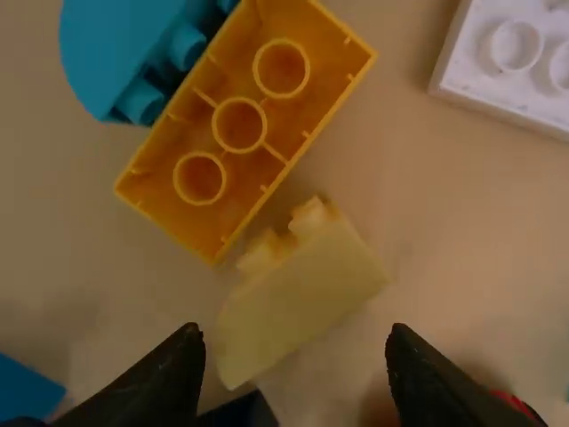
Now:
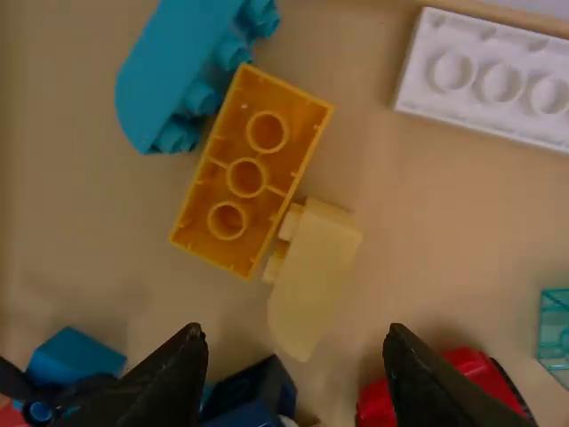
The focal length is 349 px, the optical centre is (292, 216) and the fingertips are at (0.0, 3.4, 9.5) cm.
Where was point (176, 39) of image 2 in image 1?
out of view
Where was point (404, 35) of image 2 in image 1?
[450, 0]
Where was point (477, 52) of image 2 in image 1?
[544, 22]
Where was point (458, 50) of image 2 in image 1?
[522, 17]
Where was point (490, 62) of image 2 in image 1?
[558, 38]
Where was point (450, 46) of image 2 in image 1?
[512, 12]
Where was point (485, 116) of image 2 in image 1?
[547, 107]
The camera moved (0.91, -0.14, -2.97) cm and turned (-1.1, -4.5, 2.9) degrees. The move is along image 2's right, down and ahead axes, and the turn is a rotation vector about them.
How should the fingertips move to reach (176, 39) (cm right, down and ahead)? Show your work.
Same point in image 1: out of view, so can't triangulate
Depth ≈ 9.9 cm
Right of the camera = (x - centre x) * depth / focal length = (176 - 292) * 9.9 / 349 = -3.3 cm
Down from the camera = (y - centre y) * depth / focal length = (39 - 216) * 9.9 / 349 = -5.0 cm
From the fingertips = (right, down, depth) - fingertips = (-3.3, -5.0, 9.9) - (0.0, 3.4, 9.5) = (-3.3, -8.4, 0.4) cm
Between the fingers? no
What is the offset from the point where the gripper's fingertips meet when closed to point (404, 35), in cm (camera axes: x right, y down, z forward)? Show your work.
Same point in image 1: (450, 0)
Lens distortion: small
With the camera's turn undone = (450, 0) rotated by (1.1, 4.5, -2.9) degrees = (474, -27)
Parallax in x = 474 - 404 = 70 px
Pixels from centre = 474 - 292 = 182 px
Depth = (focal length * move right - pixels from centre * move ahead) / parallax = (349 * 0.91 - 182 * (-2.97)) / 70 = (317.59 - (-540.54)) / 70 = 858.13 / 70 = 12.3 cm
Right of the camera = (x - centre x) * depth / focal length = (404 - 292) * 12.3 / 349 = 3.9 cm
Down from the camera = (y - centre y) * depth / focal length = (35 - 216) * 12.3 / 349 = -6.4 cm
From the fingertips = (right, down, depth) - fingertips = (3.9, -6.4, 12.3) - (0.0, 3.4, 9.5) = (3.9, -9.8, 2.8) cm
Between the fingers? no
